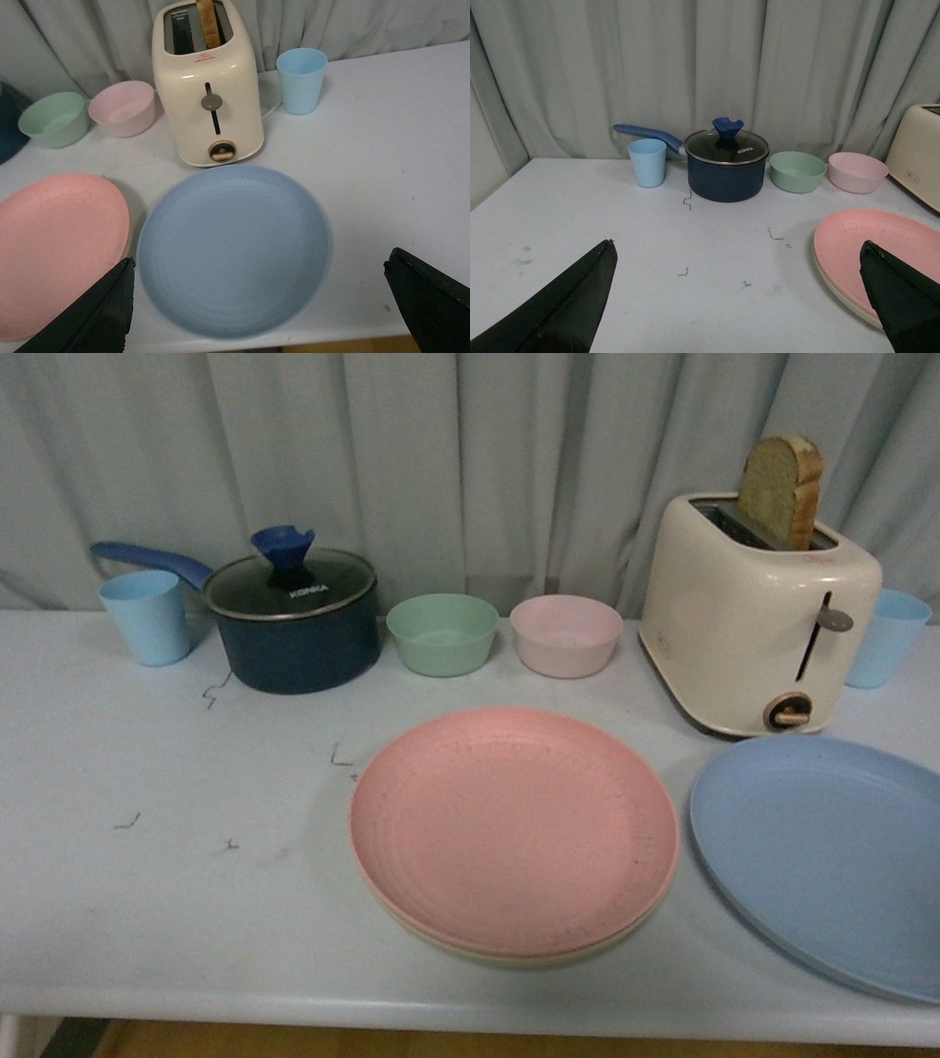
fingertip-to-pink plate at (47, 248) lateral offset: 24.7 cm to the left.
forward reach from the gripper tips to the blue plate at (234, 248): 21.6 cm.
the pink plate at (47, 248) ahead of fingertips along the gripper's pointing direction: 24.4 cm.
